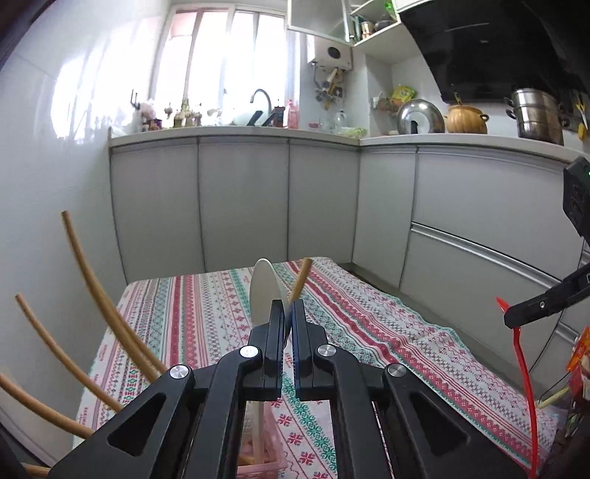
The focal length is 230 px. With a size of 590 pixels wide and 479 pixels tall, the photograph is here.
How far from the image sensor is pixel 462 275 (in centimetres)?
64.2

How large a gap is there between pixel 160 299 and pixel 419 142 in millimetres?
1014

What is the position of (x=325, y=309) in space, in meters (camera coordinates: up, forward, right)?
(-0.123, 0.444, 0.075)

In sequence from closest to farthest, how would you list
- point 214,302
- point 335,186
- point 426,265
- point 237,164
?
point 214,302
point 426,265
point 237,164
point 335,186

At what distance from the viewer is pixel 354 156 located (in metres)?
1.099

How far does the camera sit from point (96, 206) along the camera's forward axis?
59.3 centimetres

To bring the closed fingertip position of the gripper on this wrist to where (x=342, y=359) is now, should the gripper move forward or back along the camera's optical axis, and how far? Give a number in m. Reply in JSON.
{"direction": "back", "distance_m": 0.057}

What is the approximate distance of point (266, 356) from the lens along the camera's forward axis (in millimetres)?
79

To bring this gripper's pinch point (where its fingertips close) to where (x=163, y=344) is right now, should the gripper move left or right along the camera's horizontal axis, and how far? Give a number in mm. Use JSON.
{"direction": "left", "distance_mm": 210}

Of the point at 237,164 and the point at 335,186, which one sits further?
the point at 335,186

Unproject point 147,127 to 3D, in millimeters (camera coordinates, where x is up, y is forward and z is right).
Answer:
(730, 1021, -846)

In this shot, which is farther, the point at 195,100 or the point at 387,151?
the point at 195,100

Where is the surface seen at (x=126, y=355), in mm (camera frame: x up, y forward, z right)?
(-173, 268, -263)

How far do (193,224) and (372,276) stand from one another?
93.0 centimetres

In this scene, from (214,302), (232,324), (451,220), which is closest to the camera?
(232,324)

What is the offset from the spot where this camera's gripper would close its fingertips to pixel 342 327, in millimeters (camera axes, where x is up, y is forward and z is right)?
(-107, 253, 98)

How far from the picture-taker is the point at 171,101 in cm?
117.2

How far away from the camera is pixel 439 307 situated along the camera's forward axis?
75.0 cm

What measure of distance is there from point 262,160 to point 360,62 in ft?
4.089

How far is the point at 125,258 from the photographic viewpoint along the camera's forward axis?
32.68 inches

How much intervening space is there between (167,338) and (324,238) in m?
0.968

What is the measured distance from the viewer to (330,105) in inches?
58.78

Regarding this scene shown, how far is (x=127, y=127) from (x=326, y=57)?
1.421 metres

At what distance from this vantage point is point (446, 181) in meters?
0.663

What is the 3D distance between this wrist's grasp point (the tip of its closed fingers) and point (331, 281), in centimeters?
43.8

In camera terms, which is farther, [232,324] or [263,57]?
[263,57]

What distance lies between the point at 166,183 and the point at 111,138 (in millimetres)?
340
